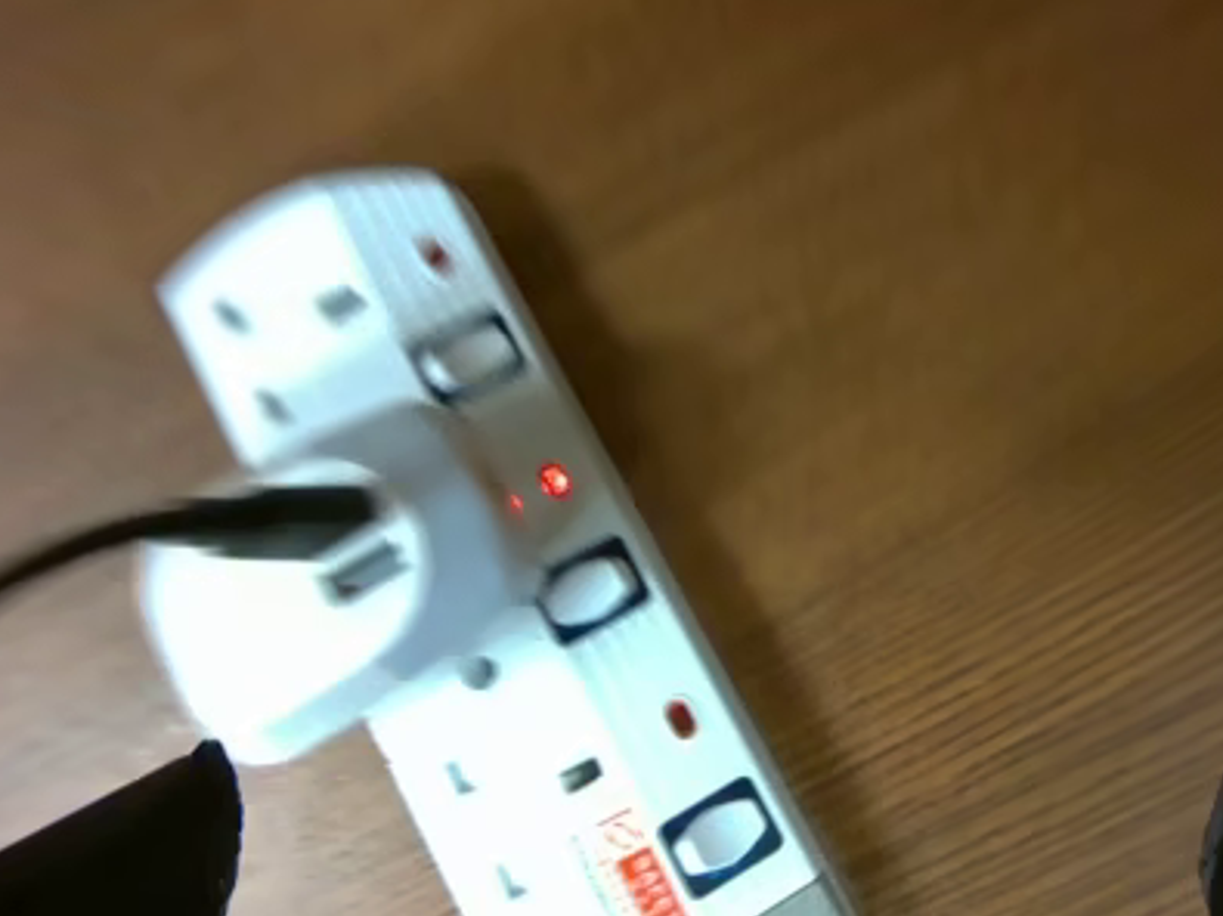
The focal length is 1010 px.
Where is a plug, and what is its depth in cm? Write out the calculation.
Position in the image: (304, 626)
Edge pixels: (175, 683), (494, 480)
Span in the image = √((494 - 175)² + (683 - 480)²) = 378 px
Actual span ≈ 6.7 cm
Depth = focal length · actual span / span in the image = 1010 · 6.7 / 378 = 17.9 cm
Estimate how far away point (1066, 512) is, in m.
0.207
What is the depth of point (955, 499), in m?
0.211
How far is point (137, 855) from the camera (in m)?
0.079
